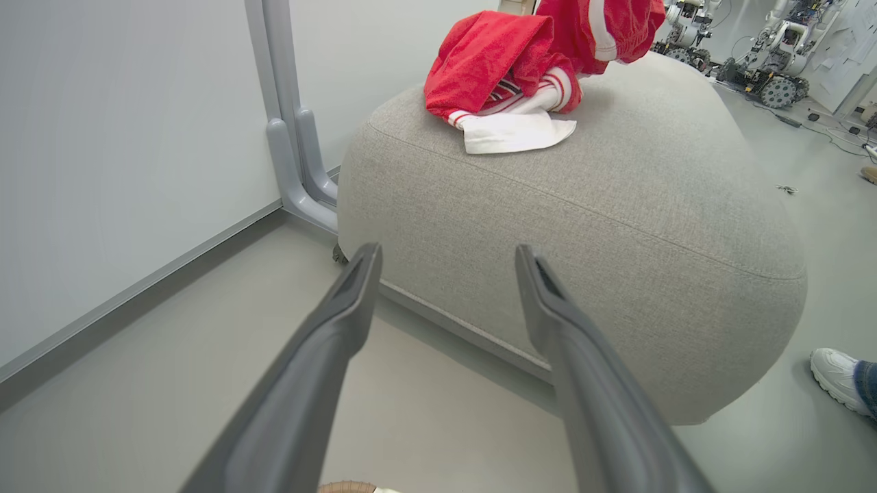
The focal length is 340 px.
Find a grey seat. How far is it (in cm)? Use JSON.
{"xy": [583, 225], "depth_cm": 33.1}
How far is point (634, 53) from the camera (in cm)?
37.5
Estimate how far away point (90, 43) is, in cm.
33.3
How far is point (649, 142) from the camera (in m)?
0.40
